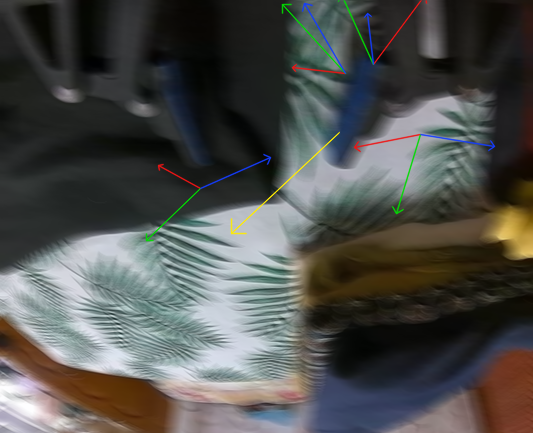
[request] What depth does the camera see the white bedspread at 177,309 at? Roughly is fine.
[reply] I'd estimate 0.22 m.
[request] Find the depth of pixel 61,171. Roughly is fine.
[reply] 0.13 m from the camera.
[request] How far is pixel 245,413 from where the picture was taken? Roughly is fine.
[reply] 1.61 m.
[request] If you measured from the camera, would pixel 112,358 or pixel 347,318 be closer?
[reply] That would be pixel 347,318.
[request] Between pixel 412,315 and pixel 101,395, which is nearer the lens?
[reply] Pixel 412,315 sits closer.
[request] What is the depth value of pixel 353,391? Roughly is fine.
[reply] It's roughly 0.10 m from the lens.
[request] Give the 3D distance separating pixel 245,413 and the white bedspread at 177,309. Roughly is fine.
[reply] Roughly 1.97 m in a straight line.
